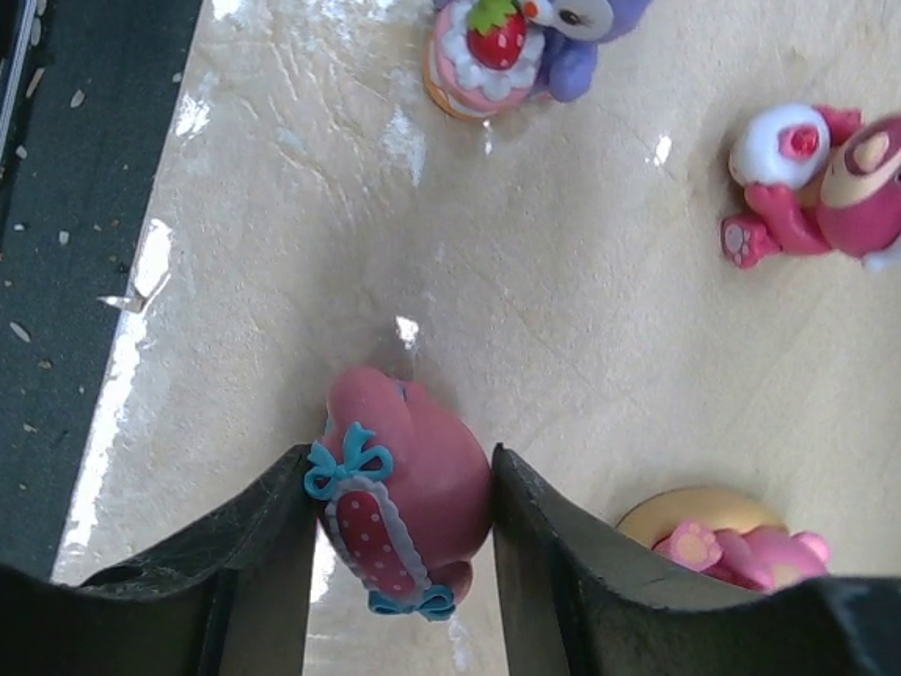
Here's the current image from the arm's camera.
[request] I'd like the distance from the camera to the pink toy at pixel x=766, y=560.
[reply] Approx. 17.1 cm.
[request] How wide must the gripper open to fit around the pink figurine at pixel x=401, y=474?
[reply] Approx. 4.1 cm.
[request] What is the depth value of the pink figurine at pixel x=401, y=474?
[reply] Approx. 12.5 cm.
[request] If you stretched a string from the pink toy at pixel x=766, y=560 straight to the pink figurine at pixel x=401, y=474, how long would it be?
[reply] Approx. 11.5 cm.
